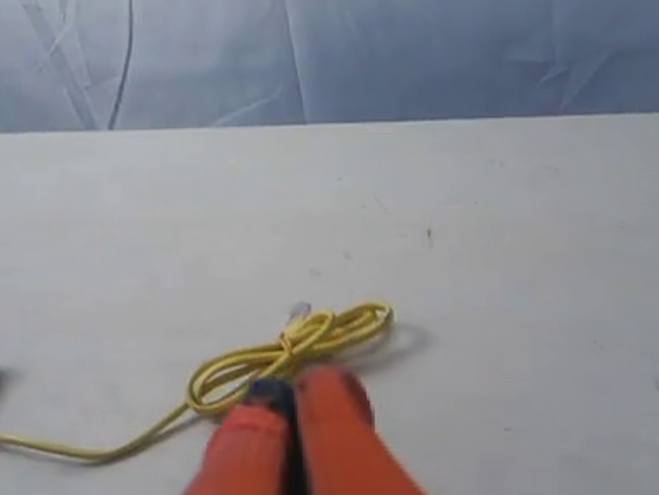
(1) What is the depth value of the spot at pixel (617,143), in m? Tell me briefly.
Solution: From the viewpoint of this photo, the spot at pixel (617,143) is 0.619 m away.
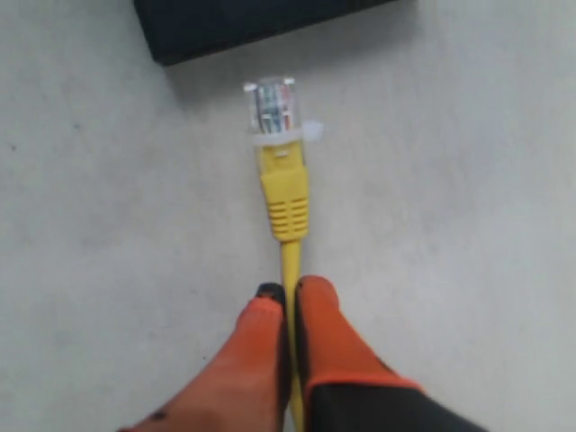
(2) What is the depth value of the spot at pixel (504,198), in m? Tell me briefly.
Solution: From the viewpoint of this photo, the spot at pixel (504,198) is 0.158 m away.
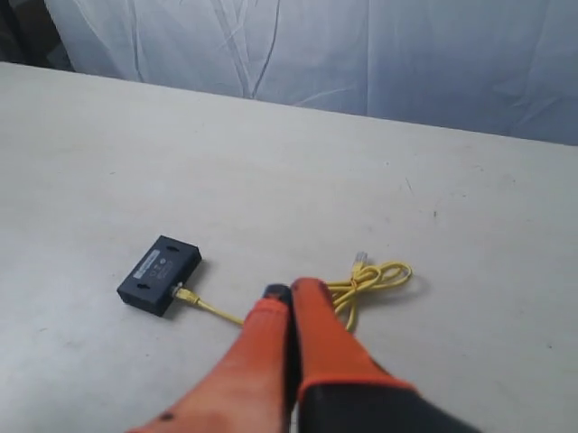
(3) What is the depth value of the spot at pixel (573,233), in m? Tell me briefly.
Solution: From the viewpoint of this photo, the spot at pixel (573,233) is 0.501 m away.
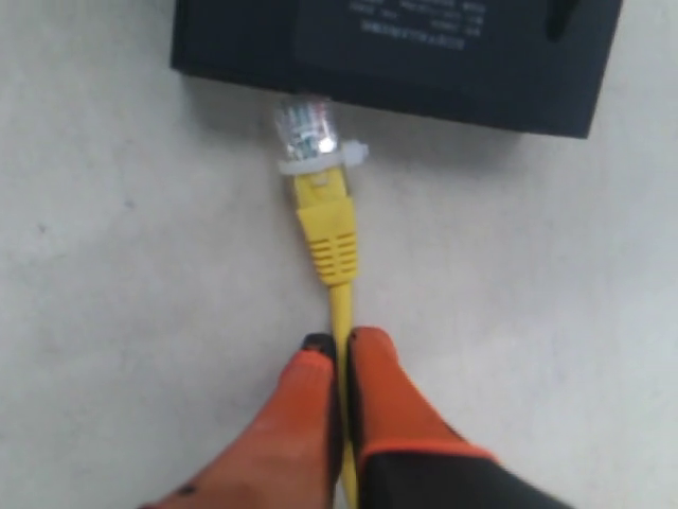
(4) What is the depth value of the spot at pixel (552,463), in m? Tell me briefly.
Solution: From the viewpoint of this photo, the spot at pixel (552,463) is 0.153 m away.
